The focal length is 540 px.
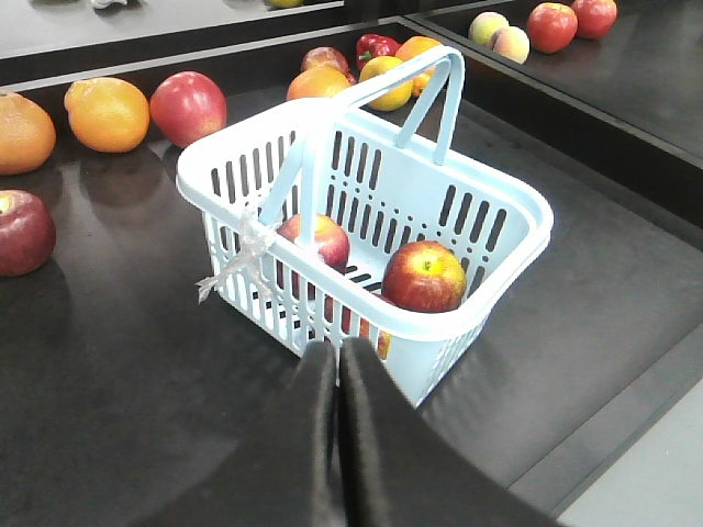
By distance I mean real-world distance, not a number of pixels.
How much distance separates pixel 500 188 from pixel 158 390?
325 millimetres

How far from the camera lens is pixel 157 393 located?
17.47 inches

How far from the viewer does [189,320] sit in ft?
1.658

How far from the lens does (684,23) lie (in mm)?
1290

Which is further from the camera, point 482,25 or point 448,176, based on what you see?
point 482,25

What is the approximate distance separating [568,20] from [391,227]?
29.11 inches

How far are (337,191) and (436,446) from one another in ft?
1.631

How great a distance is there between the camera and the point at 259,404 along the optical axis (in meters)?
0.442

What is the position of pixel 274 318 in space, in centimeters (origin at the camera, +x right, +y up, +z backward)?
(-4.8, -6.3, -45.7)

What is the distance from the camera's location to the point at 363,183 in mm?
540

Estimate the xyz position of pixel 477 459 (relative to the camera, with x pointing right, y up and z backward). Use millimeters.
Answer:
(113, -165, -418)

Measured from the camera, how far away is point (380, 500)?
2.46 inches

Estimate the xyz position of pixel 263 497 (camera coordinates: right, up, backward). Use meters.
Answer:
(-0.008, -0.029, -0.063)

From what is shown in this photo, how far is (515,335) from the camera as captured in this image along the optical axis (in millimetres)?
514

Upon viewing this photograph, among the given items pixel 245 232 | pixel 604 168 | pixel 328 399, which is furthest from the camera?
pixel 604 168

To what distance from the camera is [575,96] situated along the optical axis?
2.560 feet

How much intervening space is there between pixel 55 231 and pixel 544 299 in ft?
1.623

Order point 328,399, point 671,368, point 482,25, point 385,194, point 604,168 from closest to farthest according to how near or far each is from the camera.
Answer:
point 328,399 < point 671,368 < point 385,194 < point 604,168 < point 482,25

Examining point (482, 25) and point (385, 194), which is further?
point (482, 25)

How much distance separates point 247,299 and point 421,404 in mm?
172

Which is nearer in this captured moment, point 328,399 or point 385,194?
point 328,399

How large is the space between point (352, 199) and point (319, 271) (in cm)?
21.7

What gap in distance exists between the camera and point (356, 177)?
1.796 feet
